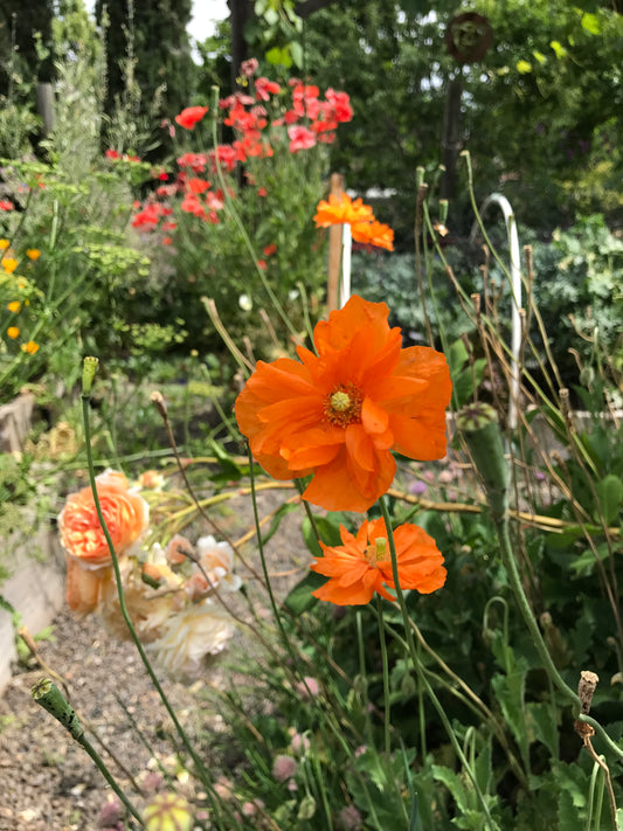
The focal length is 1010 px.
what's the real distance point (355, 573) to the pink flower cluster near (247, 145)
~1.574m

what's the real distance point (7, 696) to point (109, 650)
~0.132m

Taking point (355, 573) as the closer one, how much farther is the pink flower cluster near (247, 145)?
~1.447m

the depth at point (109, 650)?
~1.175m

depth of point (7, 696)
~1.083m

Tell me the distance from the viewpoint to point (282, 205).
~1.982m

